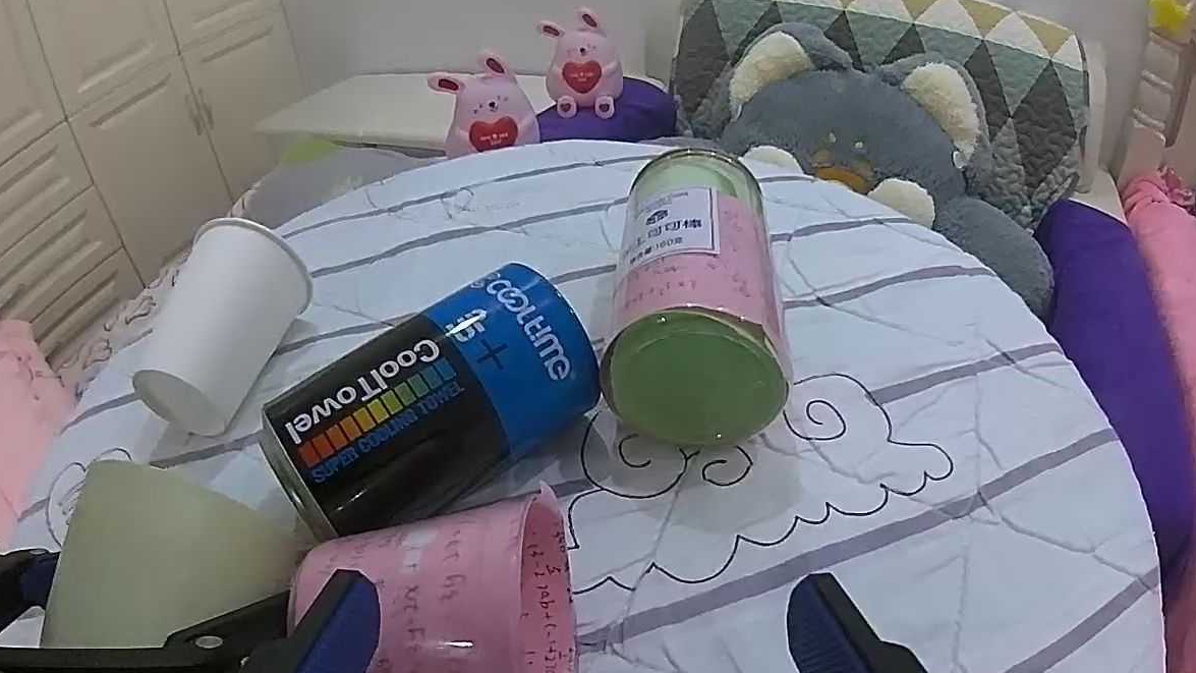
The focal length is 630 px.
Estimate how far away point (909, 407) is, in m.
0.233
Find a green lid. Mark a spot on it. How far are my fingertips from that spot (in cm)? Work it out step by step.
Where the fingertips would meet: at (585, 590), depth ~ 12.9 cm
Green lid: at (689, 379), depth ~ 20.5 cm
Ahead = object depth - fingertip depth = 20.5 - 12.9 = 7.6 cm
Right of the fingertips ~ 3.5 cm
Down from the fingertips ~ -4.9 cm
Straight-line distance = sqrt(ahead**2 + right**2 + down**2) = sqrt(7.6**2 + 3.5**2 + (-4.9)**2) = 9.7 cm
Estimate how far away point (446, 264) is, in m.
0.332
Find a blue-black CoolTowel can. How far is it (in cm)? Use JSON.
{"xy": [384, 439], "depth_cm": 18.1}
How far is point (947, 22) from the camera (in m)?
0.666
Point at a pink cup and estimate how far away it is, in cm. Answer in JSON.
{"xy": [474, 655], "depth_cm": 13.3}
